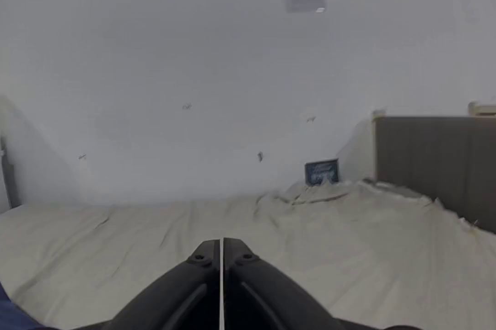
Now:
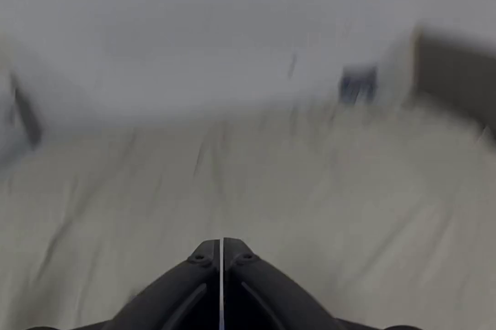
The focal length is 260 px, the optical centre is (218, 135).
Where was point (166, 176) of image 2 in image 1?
[135, 246]
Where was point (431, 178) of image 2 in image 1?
[381, 241]
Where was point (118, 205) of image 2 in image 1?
[88, 265]
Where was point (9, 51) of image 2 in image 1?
[4, 116]
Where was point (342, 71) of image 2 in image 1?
[304, 169]
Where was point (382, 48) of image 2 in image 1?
[343, 138]
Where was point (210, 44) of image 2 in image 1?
[186, 137]
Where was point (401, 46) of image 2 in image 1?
[361, 134]
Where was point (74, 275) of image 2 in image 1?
[39, 314]
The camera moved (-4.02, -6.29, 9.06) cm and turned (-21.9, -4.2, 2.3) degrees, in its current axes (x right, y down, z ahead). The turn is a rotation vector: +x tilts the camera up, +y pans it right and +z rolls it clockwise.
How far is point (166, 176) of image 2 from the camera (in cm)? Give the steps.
Same point in image 1: (135, 246)
Lens distortion: too large to triangulate
Estimated depth ≈ 70.0 cm
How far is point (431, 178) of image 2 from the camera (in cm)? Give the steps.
Same point in image 1: (381, 241)
Lens distortion: too large to triangulate
Estimated depth ≈ 46.5 cm
